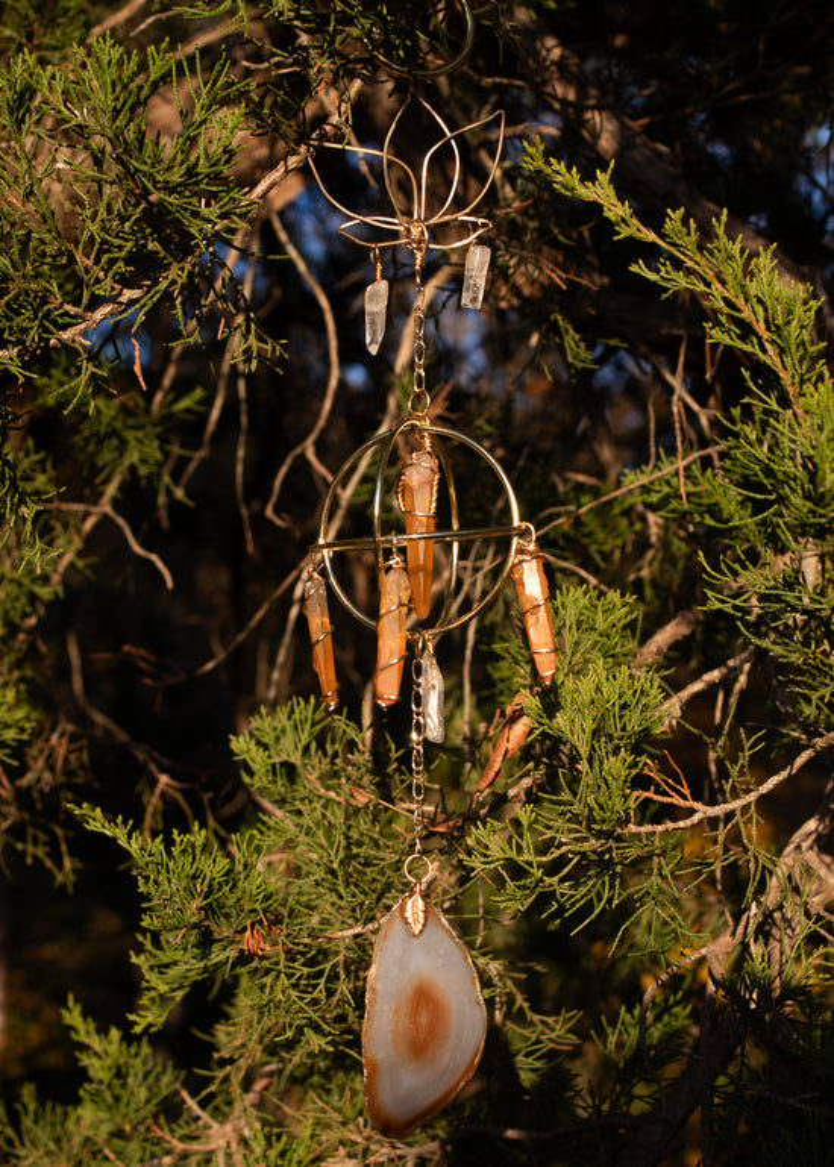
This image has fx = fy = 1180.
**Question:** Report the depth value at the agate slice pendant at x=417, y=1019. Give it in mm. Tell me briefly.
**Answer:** That's 403 mm.

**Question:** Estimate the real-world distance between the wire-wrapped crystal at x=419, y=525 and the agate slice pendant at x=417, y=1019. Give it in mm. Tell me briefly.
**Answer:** 168 mm or so.

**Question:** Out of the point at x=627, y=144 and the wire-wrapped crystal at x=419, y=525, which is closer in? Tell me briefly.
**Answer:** The closer one is the wire-wrapped crystal at x=419, y=525.

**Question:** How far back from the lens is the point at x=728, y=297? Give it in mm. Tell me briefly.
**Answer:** The depth is 397 mm.

